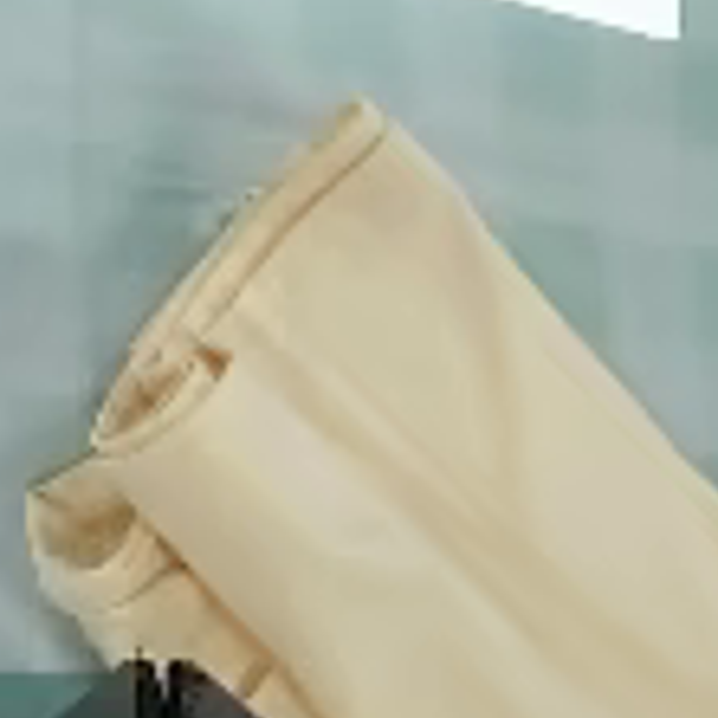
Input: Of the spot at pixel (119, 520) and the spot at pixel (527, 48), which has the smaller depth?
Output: The spot at pixel (119, 520)
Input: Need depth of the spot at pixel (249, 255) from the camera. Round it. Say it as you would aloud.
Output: Seventeen inches
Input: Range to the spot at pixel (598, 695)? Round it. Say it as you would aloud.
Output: Eighteen inches
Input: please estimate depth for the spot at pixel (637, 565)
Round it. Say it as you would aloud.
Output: Nineteen inches
